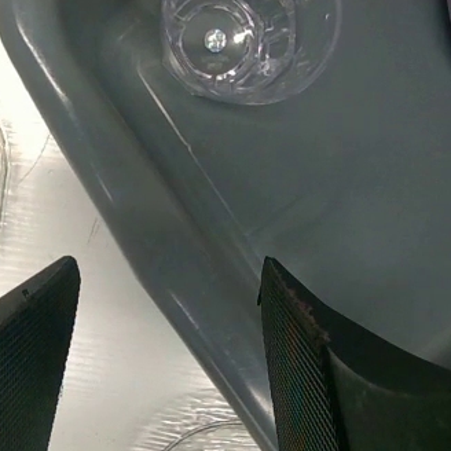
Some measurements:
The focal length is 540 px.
Input: Determine if the cup is positioned left of the end effector.
Output: No.
Input: how far forward along the approach axis is the cup relative to the finger tips
Give it in millimeters.
Output: Roughly 218 mm ahead of the tips.
